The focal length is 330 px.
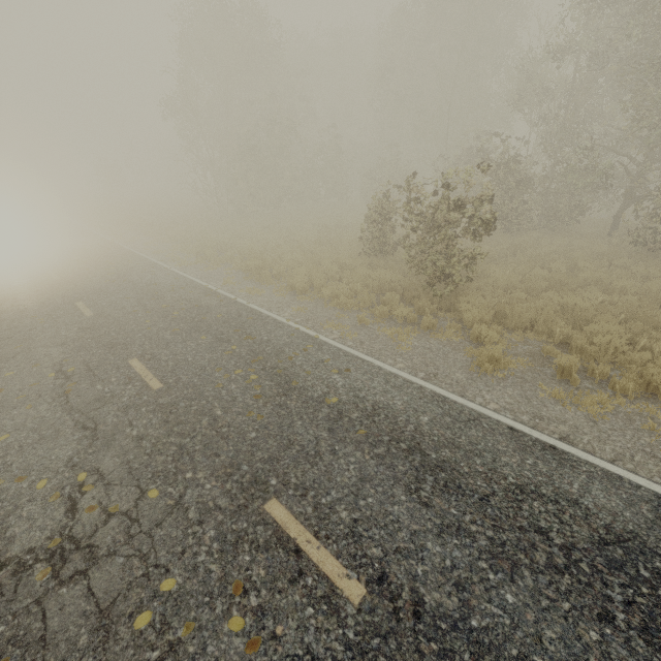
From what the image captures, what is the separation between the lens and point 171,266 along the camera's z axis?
14227mm

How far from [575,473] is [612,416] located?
2.00 metres

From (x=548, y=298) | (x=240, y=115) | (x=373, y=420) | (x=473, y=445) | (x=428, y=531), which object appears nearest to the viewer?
(x=428, y=531)

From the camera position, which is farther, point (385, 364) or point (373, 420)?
point (385, 364)

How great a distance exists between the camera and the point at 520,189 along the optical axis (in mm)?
14367

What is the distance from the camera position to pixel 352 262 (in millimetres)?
13117

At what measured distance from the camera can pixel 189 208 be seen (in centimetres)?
3000

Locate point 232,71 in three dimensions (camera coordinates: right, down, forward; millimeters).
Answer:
(-6621, -17552, 22422)

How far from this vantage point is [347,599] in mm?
3240

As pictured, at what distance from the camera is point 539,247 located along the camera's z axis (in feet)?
49.2

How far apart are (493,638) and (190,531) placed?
3.26m

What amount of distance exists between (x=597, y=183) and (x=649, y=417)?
50.2 ft

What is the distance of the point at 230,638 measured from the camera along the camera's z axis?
3012mm

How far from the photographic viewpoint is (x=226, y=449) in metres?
4.95

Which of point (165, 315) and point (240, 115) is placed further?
point (240, 115)

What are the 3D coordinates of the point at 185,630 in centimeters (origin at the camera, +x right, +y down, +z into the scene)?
(-135, 278, 307)

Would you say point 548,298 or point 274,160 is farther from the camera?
point 274,160

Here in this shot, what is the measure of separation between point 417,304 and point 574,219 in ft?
46.3

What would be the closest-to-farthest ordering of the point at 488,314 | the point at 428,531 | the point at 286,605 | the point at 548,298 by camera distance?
the point at 286,605 < the point at 428,531 < the point at 488,314 < the point at 548,298
